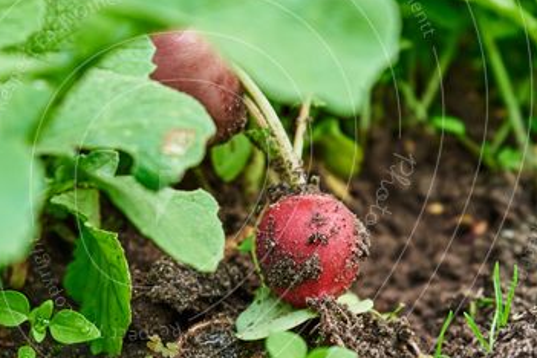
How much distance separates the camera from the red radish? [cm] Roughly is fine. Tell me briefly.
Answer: 35 centimetres or so.
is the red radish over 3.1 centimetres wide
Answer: no
